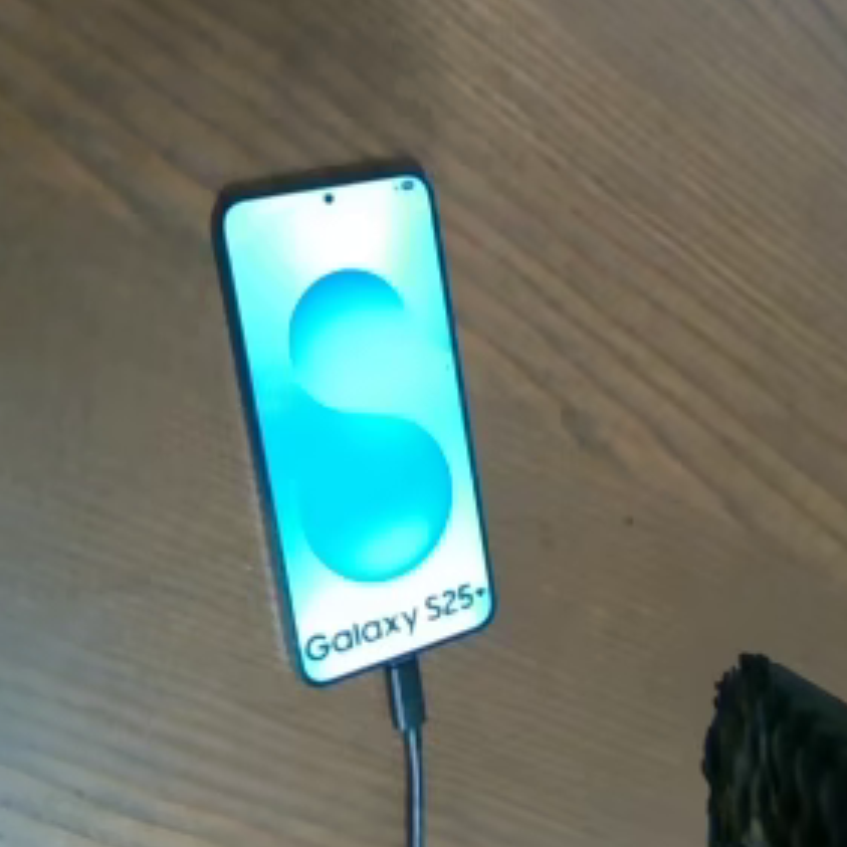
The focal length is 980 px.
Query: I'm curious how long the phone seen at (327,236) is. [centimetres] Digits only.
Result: 15.9
